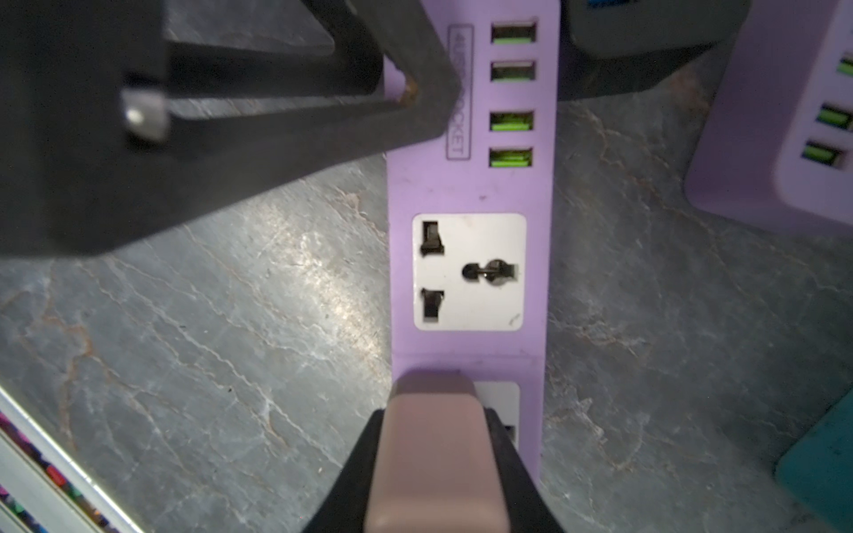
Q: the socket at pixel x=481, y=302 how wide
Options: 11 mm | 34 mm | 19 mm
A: 34 mm
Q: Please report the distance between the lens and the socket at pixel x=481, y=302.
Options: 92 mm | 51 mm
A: 92 mm
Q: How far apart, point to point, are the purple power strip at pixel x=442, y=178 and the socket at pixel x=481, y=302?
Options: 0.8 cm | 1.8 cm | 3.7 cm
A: 3.7 cm
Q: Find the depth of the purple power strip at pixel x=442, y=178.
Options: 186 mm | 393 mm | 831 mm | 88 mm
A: 88 mm
